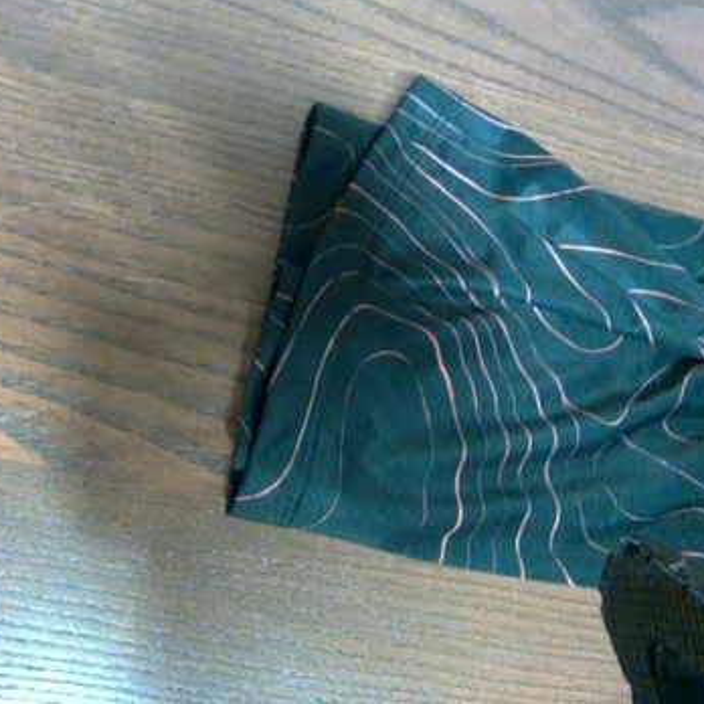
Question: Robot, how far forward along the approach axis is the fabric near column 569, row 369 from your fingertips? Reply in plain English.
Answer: To be level with the fabric near column 569, row 369, the gripper must still advance 5.8 inches.

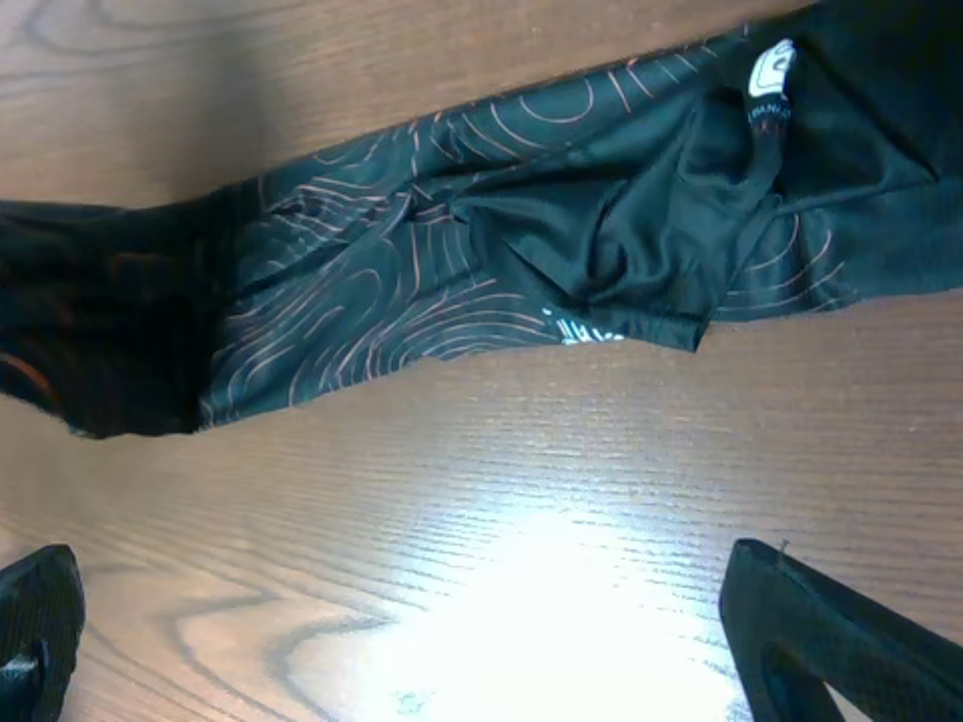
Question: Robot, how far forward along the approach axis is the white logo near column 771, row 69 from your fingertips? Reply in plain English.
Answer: To be level with the white logo near column 771, row 69, the gripper must still advance 8.4 inches.

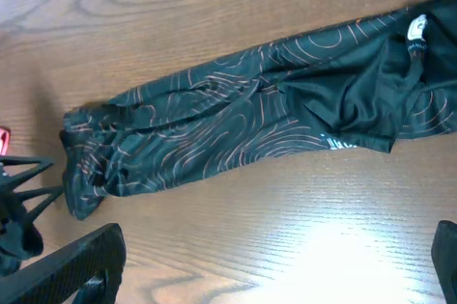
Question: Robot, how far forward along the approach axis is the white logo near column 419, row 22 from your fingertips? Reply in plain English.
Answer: To be level with the white logo near column 419, row 22, the gripper must still advance 9.0 inches.

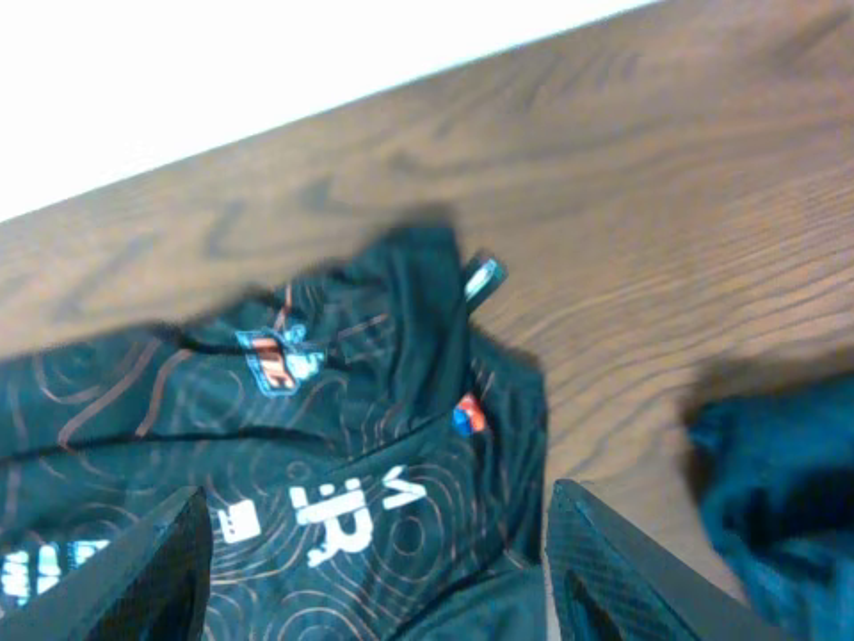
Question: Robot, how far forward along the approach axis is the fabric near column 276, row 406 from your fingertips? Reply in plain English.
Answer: To be level with the fabric near column 276, row 406, the gripper must still advance 11.8 inches.

